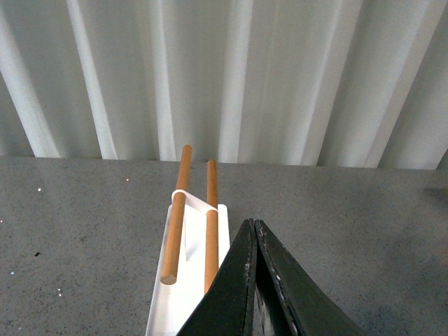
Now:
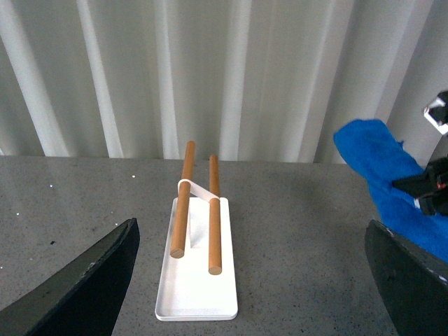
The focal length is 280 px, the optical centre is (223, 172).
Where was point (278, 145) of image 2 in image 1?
[280, 147]
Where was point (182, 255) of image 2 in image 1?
[174, 282]
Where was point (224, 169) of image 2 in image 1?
[223, 173]
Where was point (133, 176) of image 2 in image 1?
[127, 180]
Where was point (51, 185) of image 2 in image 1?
[39, 189]
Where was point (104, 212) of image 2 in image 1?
[95, 220]
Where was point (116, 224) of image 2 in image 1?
[107, 233]
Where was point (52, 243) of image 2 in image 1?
[36, 254]
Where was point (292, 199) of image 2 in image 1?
[295, 205]
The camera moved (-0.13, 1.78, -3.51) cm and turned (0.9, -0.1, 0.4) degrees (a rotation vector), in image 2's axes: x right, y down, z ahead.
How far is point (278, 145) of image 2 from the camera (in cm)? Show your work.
Same point in image 1: (280, 147)
Lens distortion: small
Without the rotation = (280, 147) rotated by (-0.9, 0.1, -0.4) degrees = (280, 151)
Disparity in y = 151 − 145 = 6 px, too small to triangulate
Estimated depth ≈ 74.0 cm
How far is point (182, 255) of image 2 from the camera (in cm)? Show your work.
Same point in image 1: (174, 282)
Lens distortion: small
Without the rotation = (174, 282) rotated by (-0.9, 0.1, -0.4) degrees = (175, 287)
Disparity in y = 287 − 255 = 32 px
Pixels from centre = 287 − 172 = 115 px
Depth = (focal length × move down − pixels from centre × move ahead) ÷ disparity = (280 × 1.78 − 115 × (-3.51)) ÷ 32 = (498.4 − (-403.65)) ÷ 32 = 902.05 ÷ 32 = 28.2 cm
